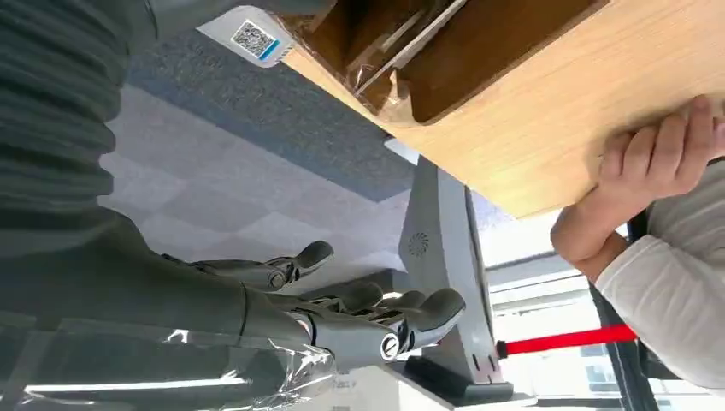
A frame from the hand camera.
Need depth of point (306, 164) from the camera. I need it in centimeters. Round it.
190
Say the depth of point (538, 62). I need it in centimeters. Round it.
31
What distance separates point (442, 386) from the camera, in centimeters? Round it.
110
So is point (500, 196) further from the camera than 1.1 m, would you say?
Nope.
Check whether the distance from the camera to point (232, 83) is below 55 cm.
Nope.
